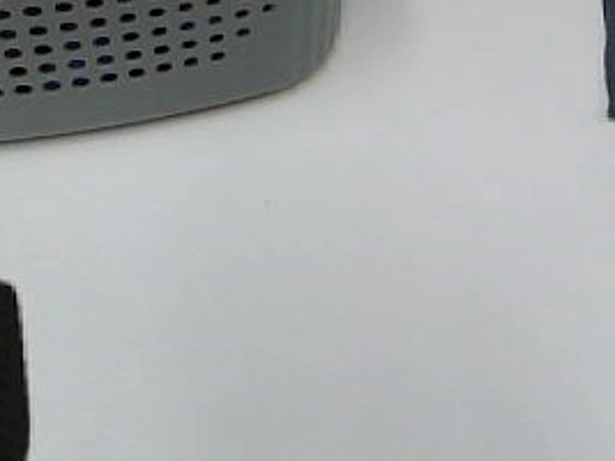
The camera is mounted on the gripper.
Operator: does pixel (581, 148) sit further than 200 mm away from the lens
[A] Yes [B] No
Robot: A
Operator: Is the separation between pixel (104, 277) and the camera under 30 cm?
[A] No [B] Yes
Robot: A
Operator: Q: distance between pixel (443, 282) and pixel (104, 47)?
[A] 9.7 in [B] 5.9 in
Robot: B
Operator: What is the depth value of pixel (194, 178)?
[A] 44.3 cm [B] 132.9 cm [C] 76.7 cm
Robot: A
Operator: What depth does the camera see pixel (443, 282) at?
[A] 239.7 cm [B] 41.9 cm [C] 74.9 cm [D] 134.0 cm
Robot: B
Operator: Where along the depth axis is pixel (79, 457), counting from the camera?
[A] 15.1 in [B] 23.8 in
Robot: A
